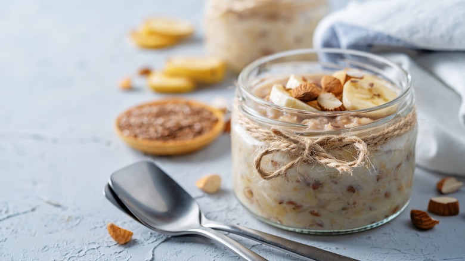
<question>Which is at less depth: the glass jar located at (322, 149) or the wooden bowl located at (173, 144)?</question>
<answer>glass jar</answer>
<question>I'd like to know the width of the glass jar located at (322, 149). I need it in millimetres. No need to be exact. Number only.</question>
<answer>93</answer>
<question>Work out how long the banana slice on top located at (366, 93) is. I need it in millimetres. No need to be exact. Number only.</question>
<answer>27</answer>
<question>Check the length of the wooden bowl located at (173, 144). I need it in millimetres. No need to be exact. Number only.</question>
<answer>63</answer>
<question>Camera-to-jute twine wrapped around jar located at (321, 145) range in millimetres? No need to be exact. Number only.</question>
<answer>399</answer>
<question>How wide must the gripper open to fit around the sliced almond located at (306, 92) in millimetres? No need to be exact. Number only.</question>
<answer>10</answer>
